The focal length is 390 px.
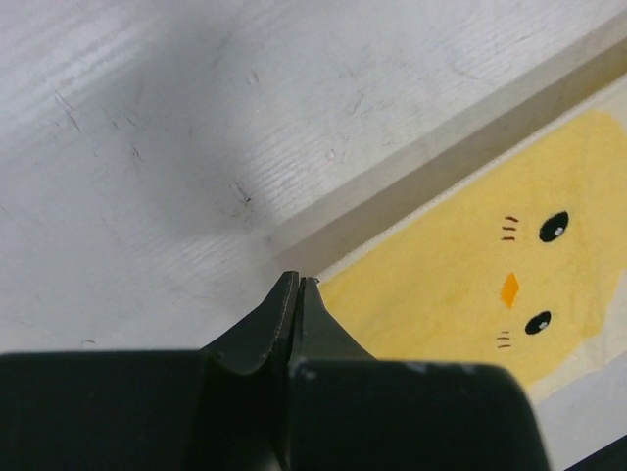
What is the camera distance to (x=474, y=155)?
18.1 centimetres

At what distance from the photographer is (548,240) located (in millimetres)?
215

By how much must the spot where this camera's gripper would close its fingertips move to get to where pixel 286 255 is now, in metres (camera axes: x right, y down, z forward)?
(-0.007, -0.010, 0.029)

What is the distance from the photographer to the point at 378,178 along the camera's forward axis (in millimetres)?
173

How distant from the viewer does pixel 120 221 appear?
0.15 m

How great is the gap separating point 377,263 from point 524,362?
15.4 centimetres

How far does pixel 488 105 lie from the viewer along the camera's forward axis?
17.0 centimetres

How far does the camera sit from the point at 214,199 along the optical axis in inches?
6.19

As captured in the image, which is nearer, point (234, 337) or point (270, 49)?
point (234, 337)

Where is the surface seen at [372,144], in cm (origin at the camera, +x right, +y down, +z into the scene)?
(2.6, -4.1, 16.5)

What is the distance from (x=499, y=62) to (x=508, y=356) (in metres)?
0.19

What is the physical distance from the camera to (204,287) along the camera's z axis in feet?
0.57

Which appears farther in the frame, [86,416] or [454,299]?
[454,299]

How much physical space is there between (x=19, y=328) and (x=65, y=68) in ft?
0.36

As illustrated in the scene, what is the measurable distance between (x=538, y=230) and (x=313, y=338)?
17.7 cm

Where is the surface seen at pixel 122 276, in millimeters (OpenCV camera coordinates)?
(-80, 15, 162)

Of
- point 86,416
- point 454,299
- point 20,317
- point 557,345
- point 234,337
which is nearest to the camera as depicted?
point 86,416

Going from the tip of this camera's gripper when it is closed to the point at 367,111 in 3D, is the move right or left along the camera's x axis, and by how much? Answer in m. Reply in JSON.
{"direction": "right", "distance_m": 0.028}

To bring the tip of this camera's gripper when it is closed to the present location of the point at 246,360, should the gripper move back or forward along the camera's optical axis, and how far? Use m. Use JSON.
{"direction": "back", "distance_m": 0.079}

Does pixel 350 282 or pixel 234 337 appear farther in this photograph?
pixel 350 282

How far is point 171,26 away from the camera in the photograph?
0.13 metres

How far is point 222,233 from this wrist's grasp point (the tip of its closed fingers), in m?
0.04

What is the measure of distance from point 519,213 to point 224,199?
15.1 centimetres

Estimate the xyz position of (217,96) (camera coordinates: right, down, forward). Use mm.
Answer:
(-34, -52, 140)

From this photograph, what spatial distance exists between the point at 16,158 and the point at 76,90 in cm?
3.2

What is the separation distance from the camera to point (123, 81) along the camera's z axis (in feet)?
0.43

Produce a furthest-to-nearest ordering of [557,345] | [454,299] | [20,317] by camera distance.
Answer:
[557,345]
[454,299]
[20,317]
